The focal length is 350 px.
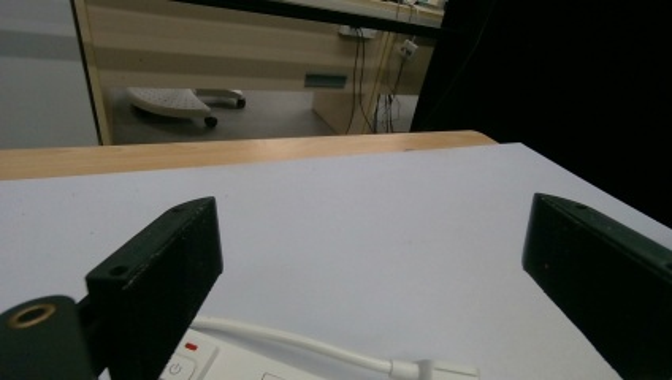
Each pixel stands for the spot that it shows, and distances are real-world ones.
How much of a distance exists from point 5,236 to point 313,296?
0.769 feet

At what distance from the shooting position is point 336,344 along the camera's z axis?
0.782 ft

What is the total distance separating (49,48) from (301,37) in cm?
83.0

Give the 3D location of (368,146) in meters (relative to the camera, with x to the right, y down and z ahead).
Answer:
(0.051, -0.070, 0.550)

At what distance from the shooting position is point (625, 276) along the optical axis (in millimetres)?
67

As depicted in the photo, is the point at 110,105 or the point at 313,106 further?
the point at 313,106

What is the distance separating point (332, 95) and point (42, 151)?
164.7 cm

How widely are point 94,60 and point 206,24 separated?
391 mm

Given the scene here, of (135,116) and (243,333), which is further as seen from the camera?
(135,116)

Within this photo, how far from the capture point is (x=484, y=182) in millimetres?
493

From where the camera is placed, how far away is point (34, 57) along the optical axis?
104.0cm

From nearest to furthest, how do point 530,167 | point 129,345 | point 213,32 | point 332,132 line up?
point 129,345 → point 530,167 → point 213,32 → point 332,132

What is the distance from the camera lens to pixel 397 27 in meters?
1.202

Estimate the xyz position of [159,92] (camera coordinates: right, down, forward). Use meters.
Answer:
(-0.885, -0.489, 1.709)

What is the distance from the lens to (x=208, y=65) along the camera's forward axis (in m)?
1.302

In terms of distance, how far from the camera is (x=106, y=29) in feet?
3.635

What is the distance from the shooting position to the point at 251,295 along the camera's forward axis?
257 mm

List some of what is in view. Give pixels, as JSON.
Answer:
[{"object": "short white cord", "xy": [317, 347]}]
